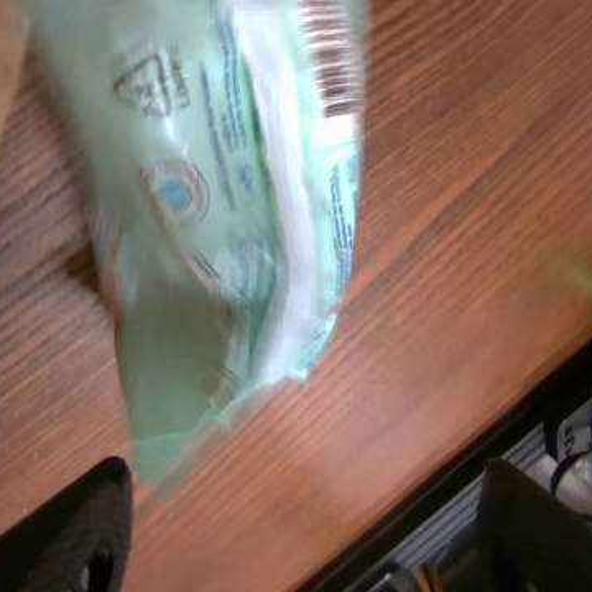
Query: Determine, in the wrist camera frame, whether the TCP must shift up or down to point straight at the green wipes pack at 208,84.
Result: Up, in its own frame.
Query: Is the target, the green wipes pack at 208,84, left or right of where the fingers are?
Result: I'd say left.
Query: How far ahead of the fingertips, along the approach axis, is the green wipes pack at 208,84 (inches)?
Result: Still 1.5 inches.
